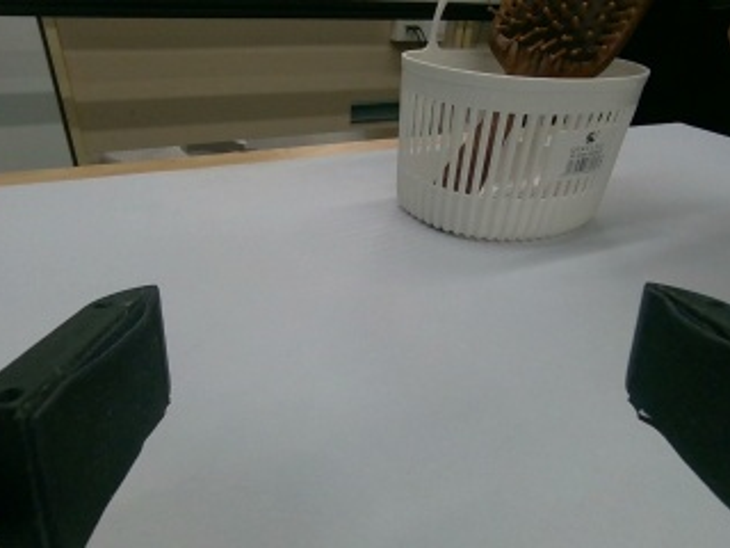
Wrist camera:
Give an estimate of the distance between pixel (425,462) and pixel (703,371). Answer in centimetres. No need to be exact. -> Estimated: 11 centimetres.
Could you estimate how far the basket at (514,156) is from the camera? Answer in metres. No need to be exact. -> I'd estimate 0.29 metres.
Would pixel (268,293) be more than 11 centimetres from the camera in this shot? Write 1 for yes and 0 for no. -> 1
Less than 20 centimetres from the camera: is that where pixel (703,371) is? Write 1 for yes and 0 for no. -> 1
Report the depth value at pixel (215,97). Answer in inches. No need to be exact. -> Somewhere near 53 inches.
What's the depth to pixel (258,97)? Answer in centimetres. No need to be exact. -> Somewhere near 141 centimetres.
